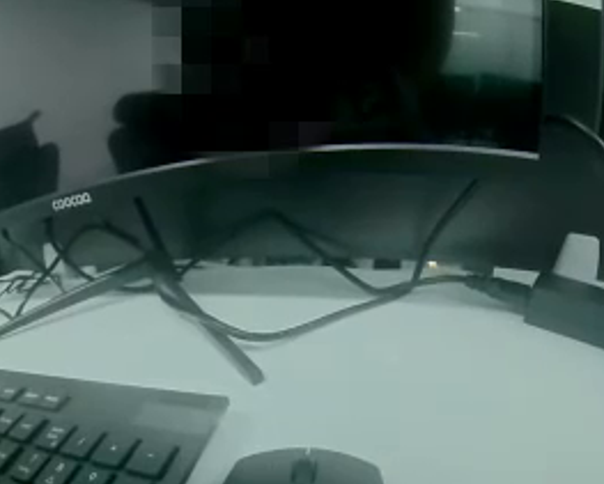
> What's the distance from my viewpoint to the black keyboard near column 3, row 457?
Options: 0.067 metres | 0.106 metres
0.106 metres
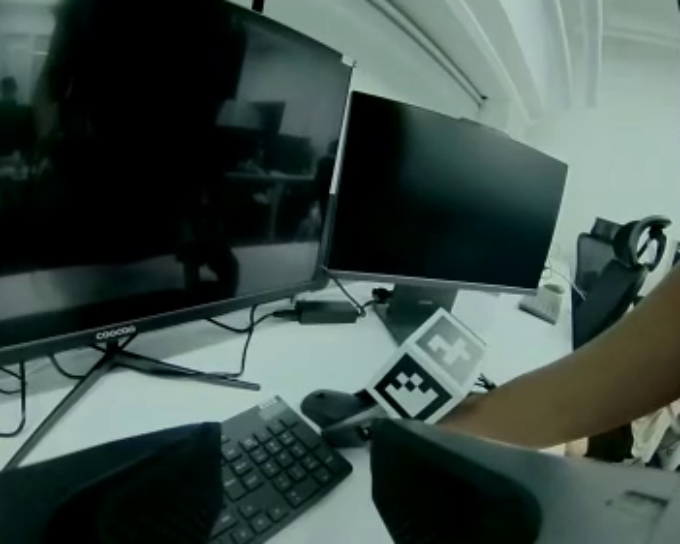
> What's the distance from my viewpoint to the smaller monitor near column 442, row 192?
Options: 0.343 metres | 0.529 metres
0.529 metres
